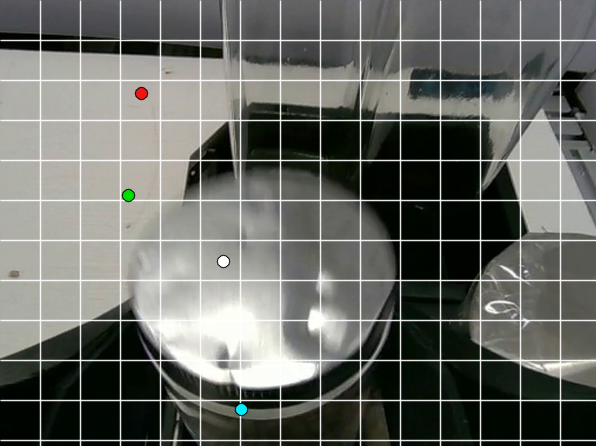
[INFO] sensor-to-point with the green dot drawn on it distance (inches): 12
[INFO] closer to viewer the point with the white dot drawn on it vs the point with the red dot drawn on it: point with the white dot drawn on it
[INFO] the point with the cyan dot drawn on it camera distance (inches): 4
